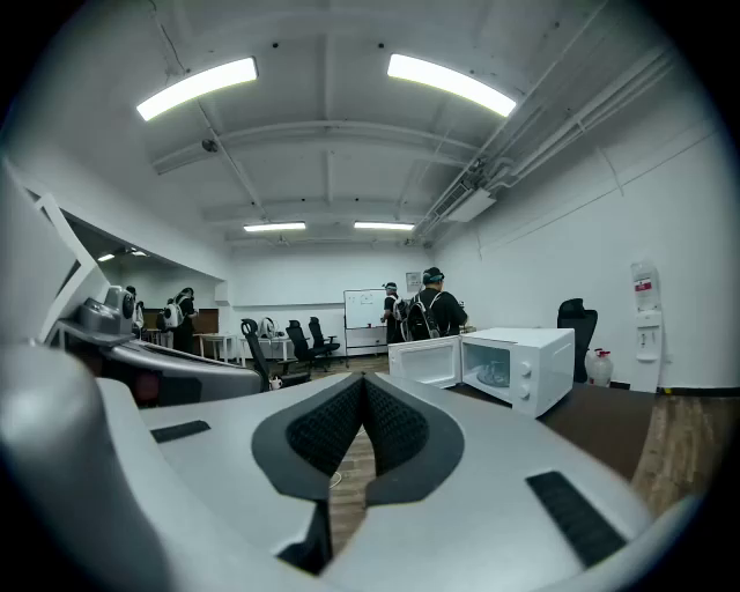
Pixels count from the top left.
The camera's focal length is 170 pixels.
The camera's distance to point <525, 244> comes out to 7.0 ft.
When point <417, 152> and point <298, 334> are compared by distance to the camera, the closer is point <417, 152>.
The camera is separated from point <324, 193> by 10.0 ft.
